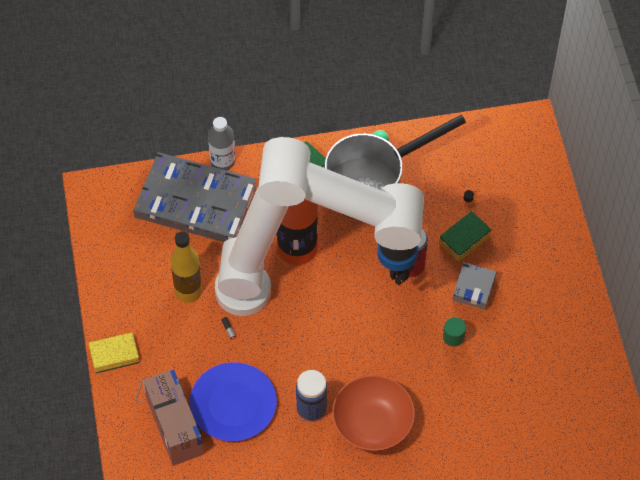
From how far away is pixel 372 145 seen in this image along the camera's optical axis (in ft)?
13.637

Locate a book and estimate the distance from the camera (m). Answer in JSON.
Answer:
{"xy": [194, 198], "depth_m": 4.114}

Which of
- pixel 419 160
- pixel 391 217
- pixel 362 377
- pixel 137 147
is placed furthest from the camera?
pixel 137 147

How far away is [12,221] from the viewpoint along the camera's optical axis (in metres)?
4.994

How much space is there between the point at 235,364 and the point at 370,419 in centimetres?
30.9

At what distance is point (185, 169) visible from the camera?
4152 mm

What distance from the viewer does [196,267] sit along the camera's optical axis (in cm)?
391.3

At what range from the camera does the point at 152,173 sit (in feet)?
13.604

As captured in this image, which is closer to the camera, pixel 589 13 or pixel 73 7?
pixel 589 13

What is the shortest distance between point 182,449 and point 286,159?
659 mm

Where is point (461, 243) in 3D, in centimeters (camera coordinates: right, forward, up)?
(30.9, 406.1, -0.8)

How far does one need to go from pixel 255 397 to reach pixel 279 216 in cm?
44.0

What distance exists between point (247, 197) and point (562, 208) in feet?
2.306

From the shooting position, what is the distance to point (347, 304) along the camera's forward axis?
4.021m

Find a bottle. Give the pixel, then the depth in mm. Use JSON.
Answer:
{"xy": [185, 270], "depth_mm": 3899}

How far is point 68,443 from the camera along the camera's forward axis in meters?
4.671

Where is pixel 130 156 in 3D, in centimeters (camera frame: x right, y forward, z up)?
(-52.0, 509.9, 22.9)

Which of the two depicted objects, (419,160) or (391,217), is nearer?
(391,217)

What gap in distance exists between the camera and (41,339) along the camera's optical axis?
15.804 feet
